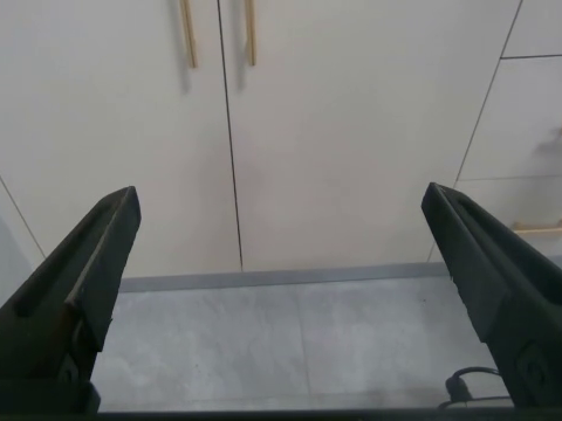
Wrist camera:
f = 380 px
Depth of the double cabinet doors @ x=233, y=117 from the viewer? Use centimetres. The depth is 60.3cm.
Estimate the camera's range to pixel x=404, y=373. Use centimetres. Roughly 79.3cm.
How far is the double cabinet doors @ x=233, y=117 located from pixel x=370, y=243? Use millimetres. approx 418mm
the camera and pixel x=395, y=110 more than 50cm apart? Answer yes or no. yes
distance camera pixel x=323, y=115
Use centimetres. About 62.0cm.
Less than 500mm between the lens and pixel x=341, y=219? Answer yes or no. no
